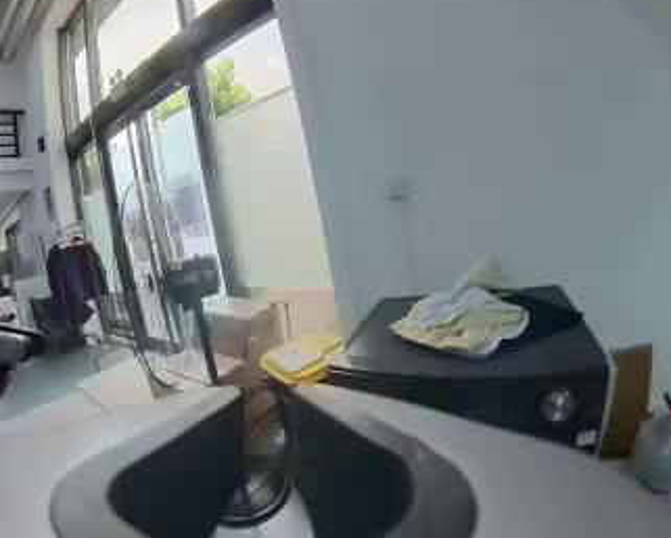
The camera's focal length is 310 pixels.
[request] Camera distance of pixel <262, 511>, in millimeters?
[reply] I'd say 1171 mm.
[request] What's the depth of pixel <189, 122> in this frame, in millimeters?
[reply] Approximately 2033 mm.
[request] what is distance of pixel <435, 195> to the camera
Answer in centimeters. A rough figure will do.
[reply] Roughly 127 cm from the viewpoint.
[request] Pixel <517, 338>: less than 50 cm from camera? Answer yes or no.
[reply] no
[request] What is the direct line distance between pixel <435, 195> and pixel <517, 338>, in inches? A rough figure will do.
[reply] Somewhere around 28 in.
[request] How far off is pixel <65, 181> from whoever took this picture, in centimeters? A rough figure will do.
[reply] I'd estimate 283 cm.
